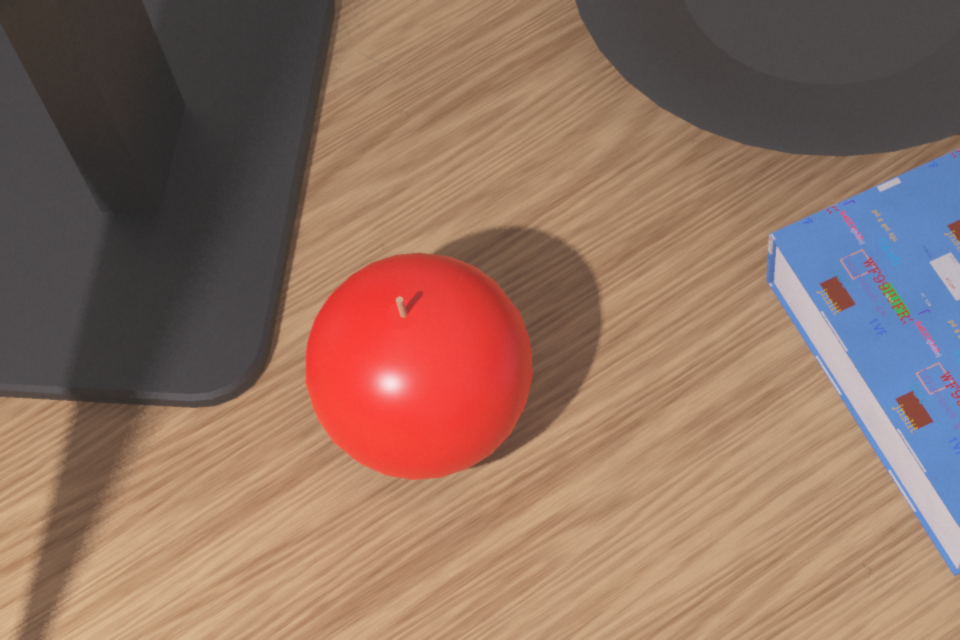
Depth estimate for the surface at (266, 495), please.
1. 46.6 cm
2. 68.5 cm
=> 2
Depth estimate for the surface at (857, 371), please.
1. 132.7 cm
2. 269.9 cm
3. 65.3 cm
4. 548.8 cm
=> 3
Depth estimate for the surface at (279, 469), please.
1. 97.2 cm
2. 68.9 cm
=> 2
